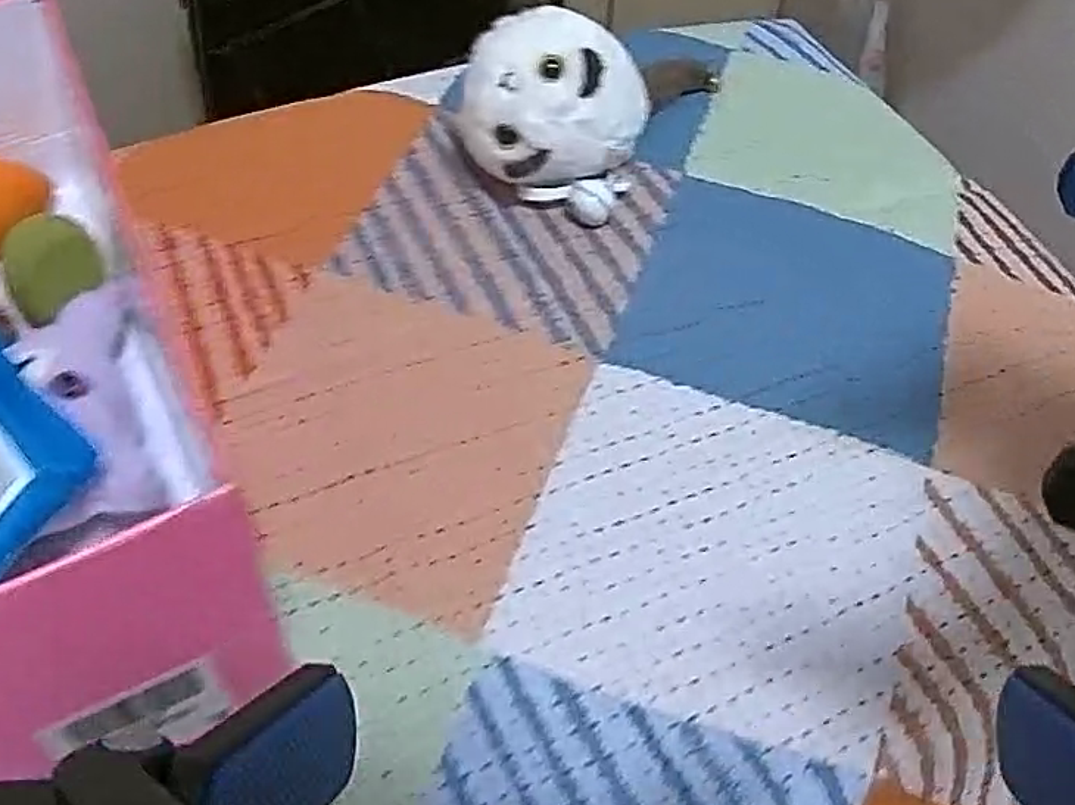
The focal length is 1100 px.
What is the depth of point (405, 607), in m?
0.322
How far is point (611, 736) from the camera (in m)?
0.301
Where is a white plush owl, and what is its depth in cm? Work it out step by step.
Location: (550, 115)
Endpoints: (520, 199), (587, 18)
Size in pixels = √((587 - 520)² + (199 - 18)²) = 193 px
Real size ≈ 7.8 cm
Depth = focal length × real size / size in pixels = 1100 × 7.8 / 193 = 44.5 cm
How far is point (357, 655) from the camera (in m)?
0.308
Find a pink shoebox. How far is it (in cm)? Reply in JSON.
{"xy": [9, 699], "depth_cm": 20.7}
